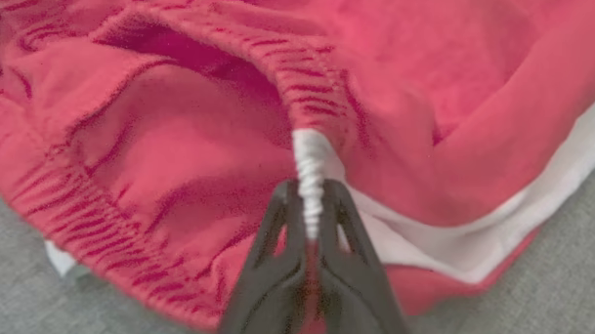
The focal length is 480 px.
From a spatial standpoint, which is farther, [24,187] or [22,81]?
[22,81]

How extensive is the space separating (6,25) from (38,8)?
1.5 cm

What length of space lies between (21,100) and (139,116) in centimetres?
4.5

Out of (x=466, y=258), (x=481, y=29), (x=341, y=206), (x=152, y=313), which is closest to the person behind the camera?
(x=341, y=206)

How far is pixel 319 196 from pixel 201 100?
0.05 m

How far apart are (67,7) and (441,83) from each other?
5.06 inches

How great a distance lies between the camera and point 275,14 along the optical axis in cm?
16.2

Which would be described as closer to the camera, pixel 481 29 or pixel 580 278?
pixel 580 278

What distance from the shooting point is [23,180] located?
0.418 ft

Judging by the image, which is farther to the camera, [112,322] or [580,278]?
[580,278]

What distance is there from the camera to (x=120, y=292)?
0.12m

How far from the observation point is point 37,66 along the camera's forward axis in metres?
0.14

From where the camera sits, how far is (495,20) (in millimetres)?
181

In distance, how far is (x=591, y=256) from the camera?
0.15 meters

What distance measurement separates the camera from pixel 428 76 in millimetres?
172

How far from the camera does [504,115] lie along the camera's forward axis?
0.15 m

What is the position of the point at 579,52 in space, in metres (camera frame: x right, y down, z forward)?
(0.109, -0.044, 0.179)

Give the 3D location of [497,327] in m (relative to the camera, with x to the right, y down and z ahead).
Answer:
(0.056, 0.045, 0.132)

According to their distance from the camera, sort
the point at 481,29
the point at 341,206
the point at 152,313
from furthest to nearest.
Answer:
the point at 481,29
the point at 152,313
the point at 341,206

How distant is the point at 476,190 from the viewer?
146 millimetres

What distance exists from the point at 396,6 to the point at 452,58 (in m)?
0.03

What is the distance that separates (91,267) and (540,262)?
5.10 inches

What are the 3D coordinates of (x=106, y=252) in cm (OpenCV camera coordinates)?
(-4.7, 2.1, 11.9)
